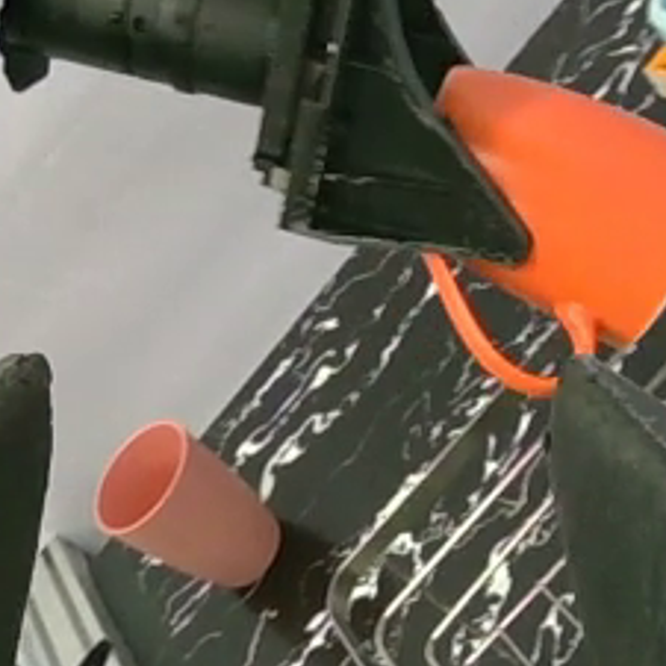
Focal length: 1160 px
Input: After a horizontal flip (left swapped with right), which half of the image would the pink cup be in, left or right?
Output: right
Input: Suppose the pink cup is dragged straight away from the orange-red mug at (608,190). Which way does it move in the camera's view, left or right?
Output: left
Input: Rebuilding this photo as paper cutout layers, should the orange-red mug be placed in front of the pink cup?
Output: yes
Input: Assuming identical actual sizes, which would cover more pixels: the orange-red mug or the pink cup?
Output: the orange-red mug
